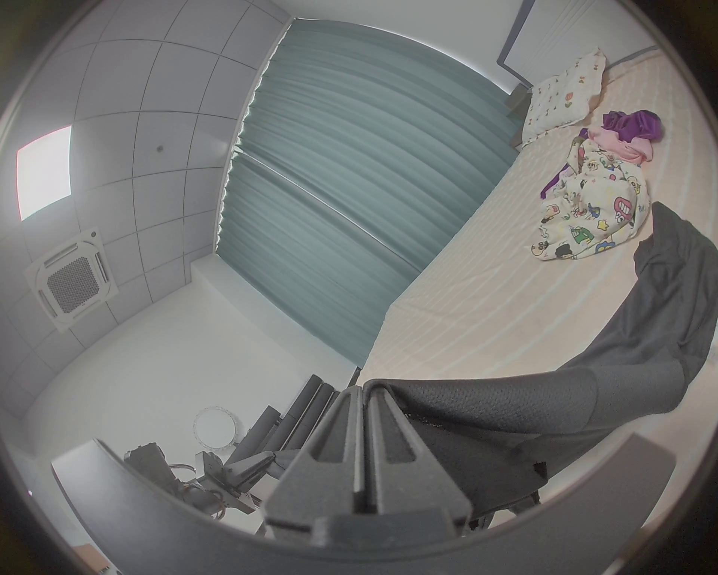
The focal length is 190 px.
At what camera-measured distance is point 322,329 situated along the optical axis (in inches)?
100.58

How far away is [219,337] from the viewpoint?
219.8 centimetres

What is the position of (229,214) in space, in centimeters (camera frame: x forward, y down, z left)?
(221.1, -97.9, 173.6)

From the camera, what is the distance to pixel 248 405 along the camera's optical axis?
1864 millimetres

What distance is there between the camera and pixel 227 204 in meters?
2.149

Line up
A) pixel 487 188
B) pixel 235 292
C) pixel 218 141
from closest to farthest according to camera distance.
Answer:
pixel 487 188, pixel 218 141, pixel 235 292

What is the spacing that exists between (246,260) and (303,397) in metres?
1.940

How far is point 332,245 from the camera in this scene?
1.939 m

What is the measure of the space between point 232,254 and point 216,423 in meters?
2.205

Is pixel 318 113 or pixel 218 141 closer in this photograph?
pixel 318 113

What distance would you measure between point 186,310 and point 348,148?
2.878m

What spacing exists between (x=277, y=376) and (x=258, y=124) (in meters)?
2.971

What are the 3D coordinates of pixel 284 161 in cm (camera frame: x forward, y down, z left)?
(167.3, -126.6, 74.3)

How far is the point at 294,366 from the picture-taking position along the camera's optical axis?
2.348 metres

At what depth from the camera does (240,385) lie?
6.465 ft

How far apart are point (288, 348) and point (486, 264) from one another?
92.53 inches

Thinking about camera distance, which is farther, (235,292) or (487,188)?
(235,292)

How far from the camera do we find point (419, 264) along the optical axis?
1733 mm

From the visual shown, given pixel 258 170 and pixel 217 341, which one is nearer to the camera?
pixel 258 170

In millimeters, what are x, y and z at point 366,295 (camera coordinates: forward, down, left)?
(2086, 83, -84)

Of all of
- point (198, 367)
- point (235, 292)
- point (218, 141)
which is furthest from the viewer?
point (235, 292)

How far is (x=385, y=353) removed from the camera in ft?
3.080

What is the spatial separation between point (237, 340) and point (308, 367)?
1039 millimetres
